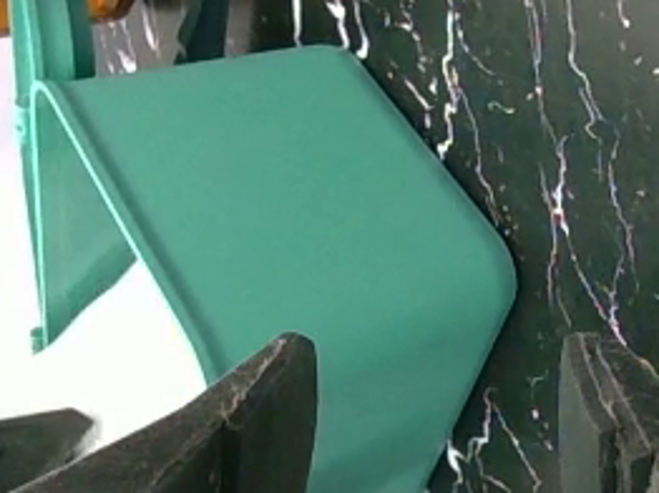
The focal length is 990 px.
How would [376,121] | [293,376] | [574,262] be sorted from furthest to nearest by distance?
[376,121] > [574,262] > [293,376]

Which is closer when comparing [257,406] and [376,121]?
[257,406]

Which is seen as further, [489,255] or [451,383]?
[451,383]

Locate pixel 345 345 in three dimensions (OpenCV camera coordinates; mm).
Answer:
(6, 32, 320)

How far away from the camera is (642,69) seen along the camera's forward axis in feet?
0.907

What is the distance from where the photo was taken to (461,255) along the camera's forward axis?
0.345 meters

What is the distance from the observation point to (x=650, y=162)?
0.283 meters

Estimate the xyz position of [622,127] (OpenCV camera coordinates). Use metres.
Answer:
(0.089, -0.036, 0.290)

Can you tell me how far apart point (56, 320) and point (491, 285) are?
0.231 meters

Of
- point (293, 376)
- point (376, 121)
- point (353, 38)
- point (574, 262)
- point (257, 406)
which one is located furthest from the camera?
point (353, 38)

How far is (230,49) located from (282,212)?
0.207 metres

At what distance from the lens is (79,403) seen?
0.473 meters

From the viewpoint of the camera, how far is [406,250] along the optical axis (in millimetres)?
343

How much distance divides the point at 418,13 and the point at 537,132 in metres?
0.074

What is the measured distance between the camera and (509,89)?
1.094ft

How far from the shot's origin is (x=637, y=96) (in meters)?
0.282

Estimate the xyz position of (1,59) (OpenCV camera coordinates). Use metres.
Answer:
(-0.232, -0.135, 0.755)

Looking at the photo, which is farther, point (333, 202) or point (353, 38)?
point (353, 38)

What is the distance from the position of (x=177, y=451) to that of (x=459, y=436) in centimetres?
34.2

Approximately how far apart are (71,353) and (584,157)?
0.287m

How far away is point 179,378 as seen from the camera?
45.5cm

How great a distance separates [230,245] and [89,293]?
6.87 inches

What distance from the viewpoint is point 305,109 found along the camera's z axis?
0.380 metres
